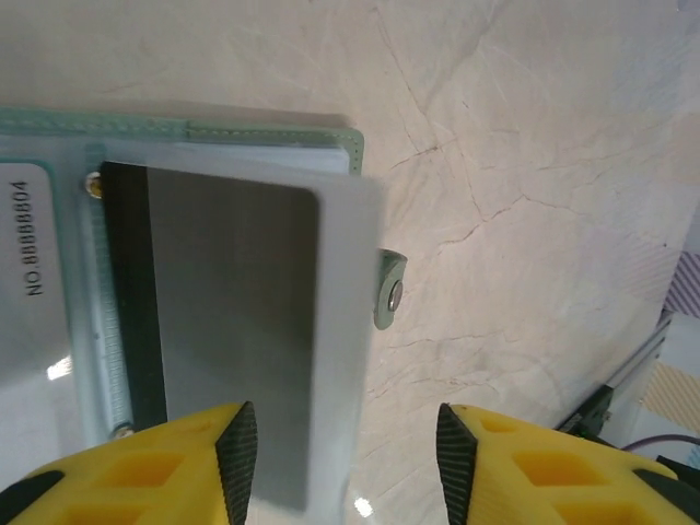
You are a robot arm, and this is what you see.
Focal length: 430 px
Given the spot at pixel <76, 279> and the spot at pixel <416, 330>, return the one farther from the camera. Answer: spot at pixel <416, 330>
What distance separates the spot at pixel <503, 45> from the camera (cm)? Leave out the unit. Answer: 18.0
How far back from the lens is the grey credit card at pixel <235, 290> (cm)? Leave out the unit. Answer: 10.1
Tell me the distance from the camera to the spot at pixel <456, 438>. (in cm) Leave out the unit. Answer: 8.1
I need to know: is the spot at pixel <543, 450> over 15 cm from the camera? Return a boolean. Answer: False
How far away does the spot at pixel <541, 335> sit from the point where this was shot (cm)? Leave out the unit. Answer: 31.2
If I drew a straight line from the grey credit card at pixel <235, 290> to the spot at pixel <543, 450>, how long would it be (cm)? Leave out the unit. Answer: 7.0
